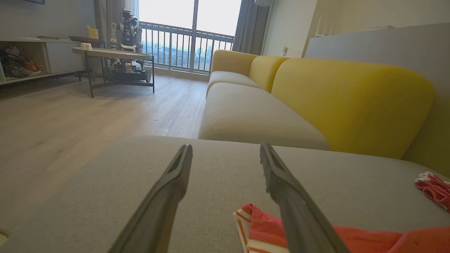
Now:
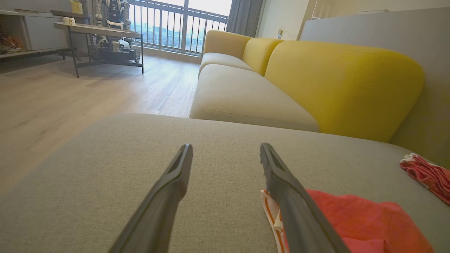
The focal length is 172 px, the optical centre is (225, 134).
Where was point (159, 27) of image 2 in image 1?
[169, 48]
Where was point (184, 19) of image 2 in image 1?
[193, 41]
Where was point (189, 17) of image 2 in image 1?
[197, 38]
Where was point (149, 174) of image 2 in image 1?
hidden
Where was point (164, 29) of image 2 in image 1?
[174, 49]
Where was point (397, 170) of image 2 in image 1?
[413, 190]
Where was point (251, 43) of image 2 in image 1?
[257, 61]
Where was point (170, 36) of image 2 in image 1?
[179, 55]
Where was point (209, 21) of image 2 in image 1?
[216, 41]
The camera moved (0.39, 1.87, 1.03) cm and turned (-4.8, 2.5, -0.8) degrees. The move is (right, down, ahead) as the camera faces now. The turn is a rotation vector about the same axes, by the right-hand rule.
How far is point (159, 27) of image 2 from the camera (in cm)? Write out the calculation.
In image 1: (169, 48)
Lens distortion: small
With the camera's turn undone = (169, 48) rotated by (4.8, -2.5, 0.8) degrees = (159, 27)
Shift in x = 159 - 159 = 0 px, too small to triangulate
Estimated depth: about 341.8 cm
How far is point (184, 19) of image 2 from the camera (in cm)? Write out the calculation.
In image 1: (193, 41)
Lens distortion: small
With the camera's turn undone = (193, 41) rotated by (4.8, -2.5, 0.8) degrees = (185, 20)
Shift in x = 185 - 184 = 1 px, too small to triangulate
Estimated depth: about 337.8 cm
